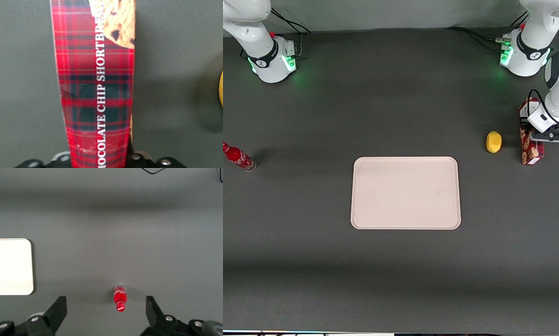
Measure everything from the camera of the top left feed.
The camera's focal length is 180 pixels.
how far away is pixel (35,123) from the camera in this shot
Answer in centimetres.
18.8

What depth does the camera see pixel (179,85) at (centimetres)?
17.2

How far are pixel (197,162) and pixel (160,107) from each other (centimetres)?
7.8

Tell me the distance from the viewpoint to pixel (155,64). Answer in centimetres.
16.8

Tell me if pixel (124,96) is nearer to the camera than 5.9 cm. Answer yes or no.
No.

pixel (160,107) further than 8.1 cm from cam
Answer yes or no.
Yes.

